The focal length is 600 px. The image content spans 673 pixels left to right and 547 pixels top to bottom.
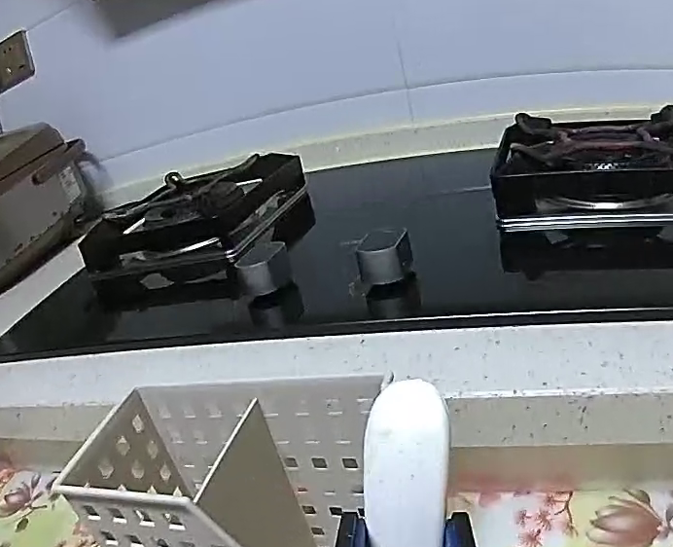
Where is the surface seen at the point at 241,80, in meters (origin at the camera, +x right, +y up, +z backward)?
(-0.153, 0.311, -0.915)

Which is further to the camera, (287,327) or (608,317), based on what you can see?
(287,327)

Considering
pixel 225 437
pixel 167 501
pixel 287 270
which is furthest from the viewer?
pixel 287 270

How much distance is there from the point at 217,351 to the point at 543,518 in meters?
0.26

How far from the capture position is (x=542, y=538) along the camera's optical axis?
31.9 cm

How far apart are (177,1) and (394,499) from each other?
0.96 metres

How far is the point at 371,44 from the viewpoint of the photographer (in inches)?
32.80

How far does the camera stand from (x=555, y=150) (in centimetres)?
50.4

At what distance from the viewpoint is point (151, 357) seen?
1.496ft

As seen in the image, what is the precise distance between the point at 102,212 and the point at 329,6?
545 mm

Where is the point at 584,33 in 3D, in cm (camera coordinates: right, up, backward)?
(32.5, 34.5, -73.2)

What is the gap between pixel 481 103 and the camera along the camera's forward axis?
32.38 inches

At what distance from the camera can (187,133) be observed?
0.98 meters

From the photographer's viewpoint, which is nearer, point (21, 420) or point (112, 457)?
point (112, 457)

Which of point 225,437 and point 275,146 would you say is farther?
point 275,146

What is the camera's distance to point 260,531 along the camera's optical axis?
269 mm

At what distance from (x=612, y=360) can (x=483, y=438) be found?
87mm

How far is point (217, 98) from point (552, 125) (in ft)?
1.81

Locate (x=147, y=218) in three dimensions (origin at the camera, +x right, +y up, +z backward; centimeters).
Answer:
(-21.1, 6.7, -64.8)

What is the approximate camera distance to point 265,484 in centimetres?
28.2

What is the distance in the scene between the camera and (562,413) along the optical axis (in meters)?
0.30

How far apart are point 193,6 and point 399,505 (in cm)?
94.4

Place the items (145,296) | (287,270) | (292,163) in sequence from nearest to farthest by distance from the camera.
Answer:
1. (287,270)
2. (145,296)
3. (292,163)
